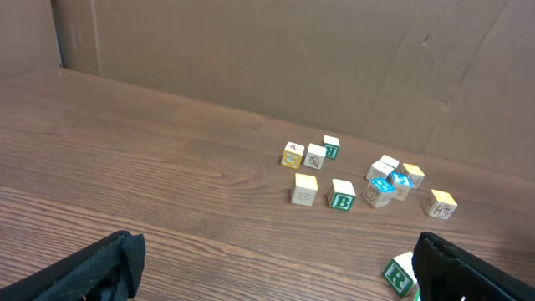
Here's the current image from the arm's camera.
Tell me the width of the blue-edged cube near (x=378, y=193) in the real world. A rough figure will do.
4 centimeters.
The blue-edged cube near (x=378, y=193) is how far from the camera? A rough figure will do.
41 centimeters.
